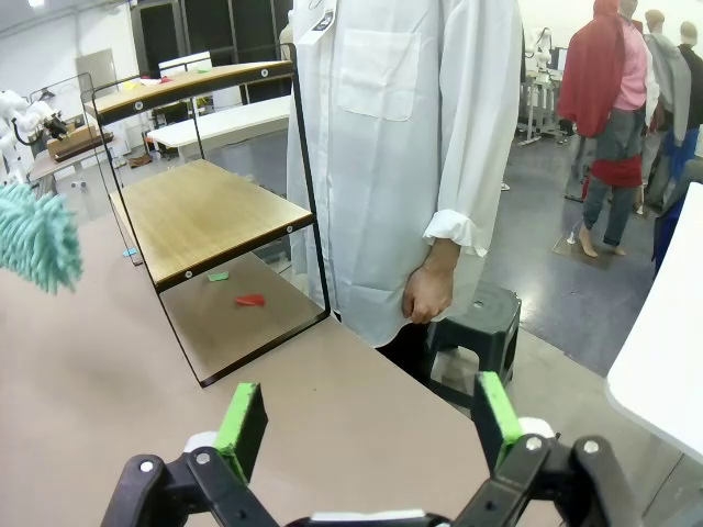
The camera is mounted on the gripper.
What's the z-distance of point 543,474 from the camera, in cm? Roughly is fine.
9 cm.
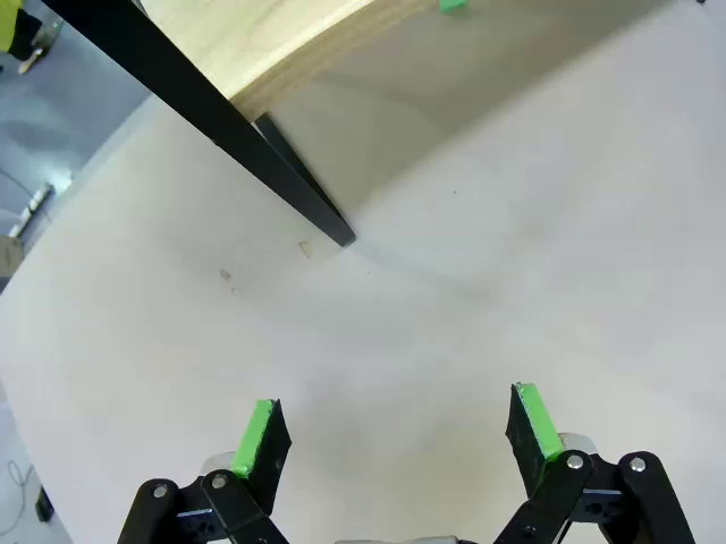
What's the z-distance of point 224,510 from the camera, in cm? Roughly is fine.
8 cm.
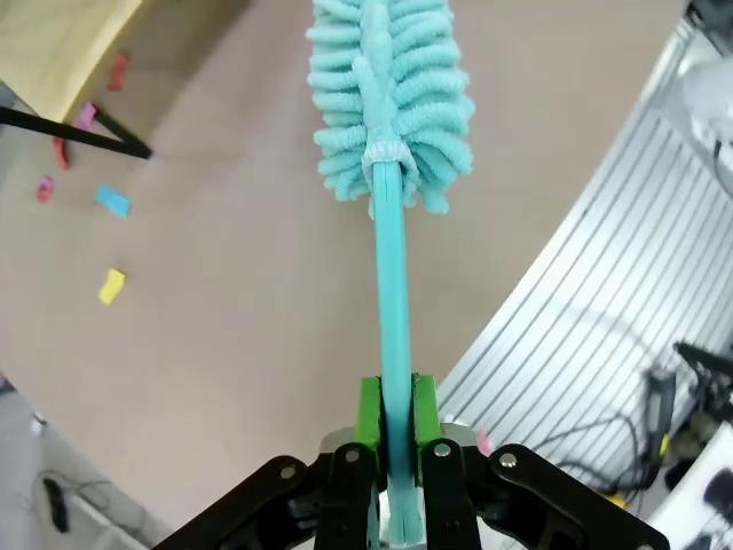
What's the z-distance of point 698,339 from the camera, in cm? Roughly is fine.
57 cm.
